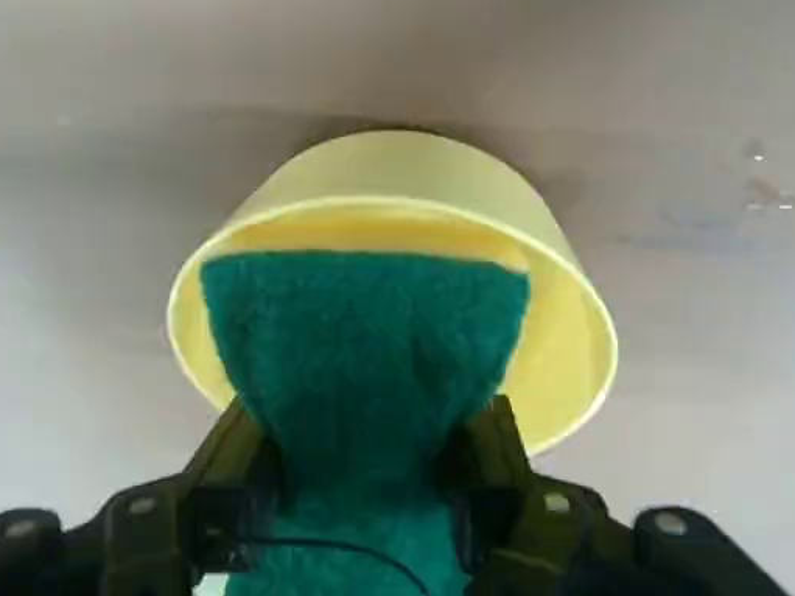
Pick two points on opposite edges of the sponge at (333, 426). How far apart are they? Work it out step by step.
True size ≈ 6.1 cm
Edge pixels: (310, 536), (371, 253)
Size in the image = √((371 - 310)² + (536 - 253)²) = 289 px
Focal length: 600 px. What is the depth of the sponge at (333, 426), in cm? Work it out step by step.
Distance from the camera = focal length × true size / size in the image = 600 × 6.1 / 289 = 12.7 cm
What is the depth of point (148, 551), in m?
0.086
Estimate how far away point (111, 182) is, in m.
0.179
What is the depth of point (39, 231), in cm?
19.4
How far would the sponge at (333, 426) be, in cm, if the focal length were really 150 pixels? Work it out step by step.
Distance from the camera = focal length × true size / size in the image = 150 × 6.1 / 289 = 3.2 cm
